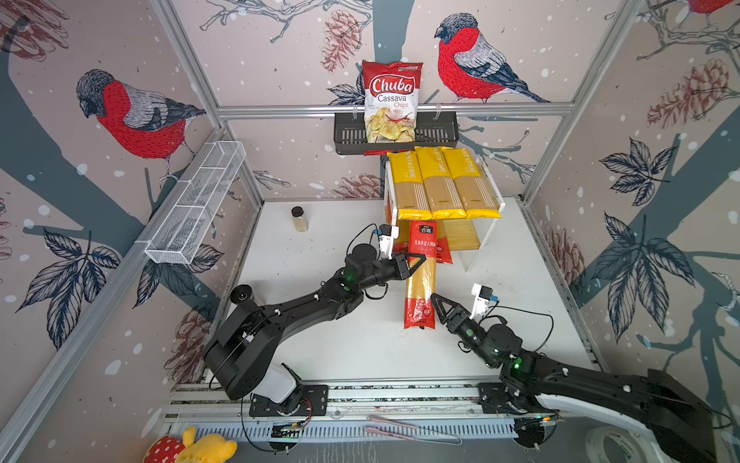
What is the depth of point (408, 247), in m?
0.759
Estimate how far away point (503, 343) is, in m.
0.585
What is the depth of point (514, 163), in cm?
115.4
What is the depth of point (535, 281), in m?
0.975
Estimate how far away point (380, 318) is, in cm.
87.7
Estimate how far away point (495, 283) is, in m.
0.976
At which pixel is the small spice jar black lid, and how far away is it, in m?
(301, 223), 1.089 m
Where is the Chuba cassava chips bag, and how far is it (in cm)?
(386, 122), 89.0 cm
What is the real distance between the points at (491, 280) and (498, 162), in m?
0.490
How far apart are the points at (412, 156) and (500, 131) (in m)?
0.415
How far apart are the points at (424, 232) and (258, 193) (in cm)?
82.2
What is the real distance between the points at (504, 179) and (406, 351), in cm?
82.2
